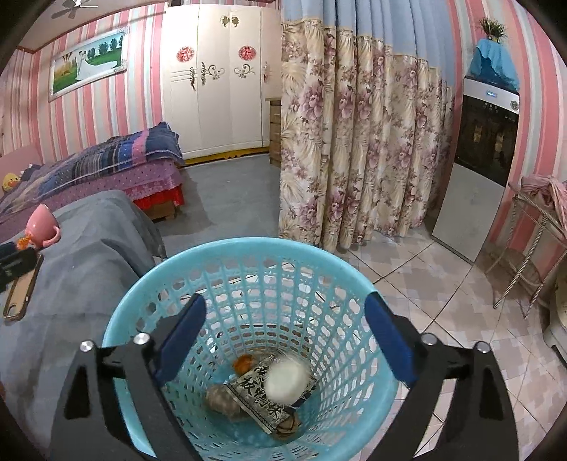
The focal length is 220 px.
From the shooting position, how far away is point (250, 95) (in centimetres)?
227.6

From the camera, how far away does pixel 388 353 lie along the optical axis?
7.4cm

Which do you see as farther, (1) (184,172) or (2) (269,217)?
(1) (184,172)

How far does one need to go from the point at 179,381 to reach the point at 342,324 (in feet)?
0.71

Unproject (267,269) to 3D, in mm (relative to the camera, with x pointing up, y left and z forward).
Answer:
(-45, 20, 262)

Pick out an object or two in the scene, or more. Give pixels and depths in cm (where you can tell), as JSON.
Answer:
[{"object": "table", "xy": [82, 284]}, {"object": "round puck", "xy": [287, 383], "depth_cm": 25.8}, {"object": "printed packet", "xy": [259, 401], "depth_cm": 23.5}]

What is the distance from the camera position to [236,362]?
0.32 m

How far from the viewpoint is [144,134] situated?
1.28 meters

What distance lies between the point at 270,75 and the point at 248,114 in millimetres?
602

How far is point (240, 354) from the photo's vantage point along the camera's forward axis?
32.8 cm

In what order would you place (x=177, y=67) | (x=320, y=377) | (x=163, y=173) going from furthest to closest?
(x=177, y=67)
(x=163, y=173)
(x=320, y=377)

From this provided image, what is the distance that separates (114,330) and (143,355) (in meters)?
0.13

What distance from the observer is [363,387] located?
14.5 cm

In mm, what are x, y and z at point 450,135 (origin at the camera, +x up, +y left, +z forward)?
(629, -1076, 1002)

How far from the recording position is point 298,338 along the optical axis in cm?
29.9

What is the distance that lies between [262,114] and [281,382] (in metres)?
2.81

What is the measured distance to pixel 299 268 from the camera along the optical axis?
0.817ft

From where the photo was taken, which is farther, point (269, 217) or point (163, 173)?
point (269, 217)
